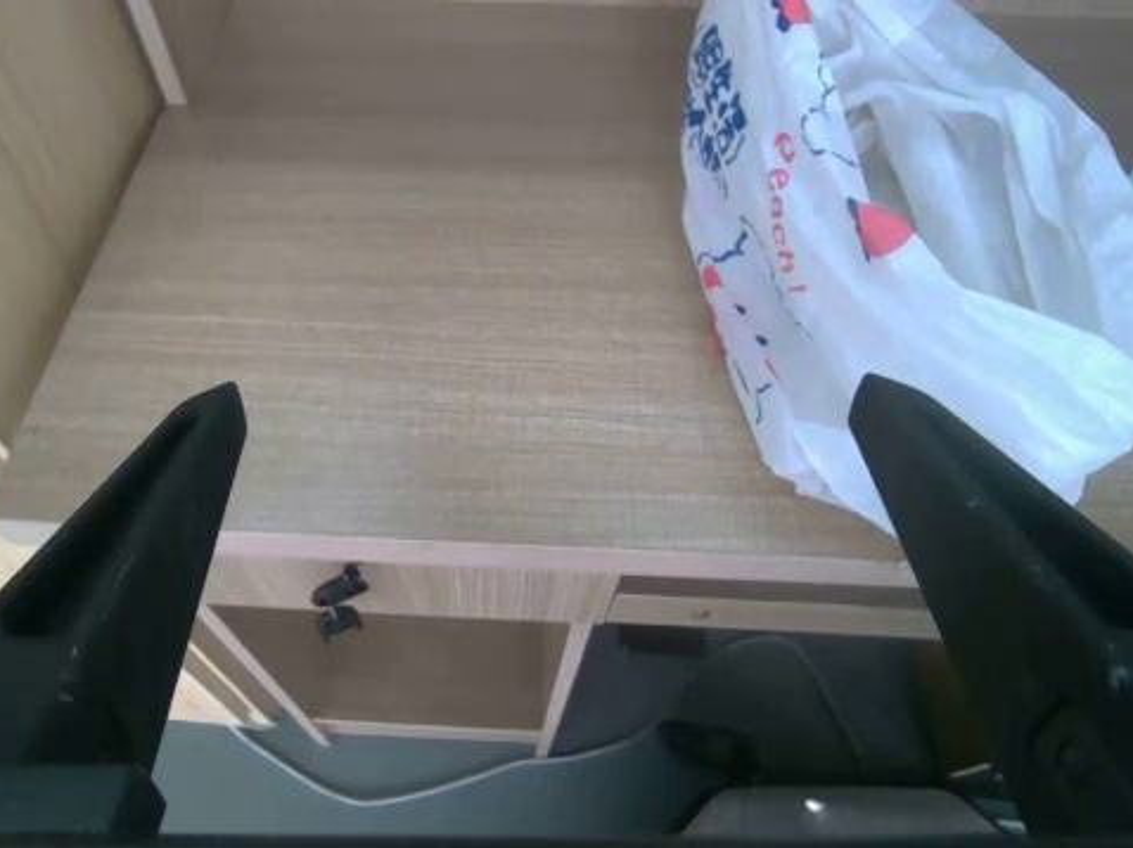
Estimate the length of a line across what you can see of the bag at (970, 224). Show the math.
Real size ≈ 20.9 cm
Opposite edges: (711, 309), (1123, 175)
Size in the image = √((1123 − 711)² + (309 − 175)²) = 433 px
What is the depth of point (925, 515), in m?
0.108
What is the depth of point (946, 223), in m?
0.433
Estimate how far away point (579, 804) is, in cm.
94.0
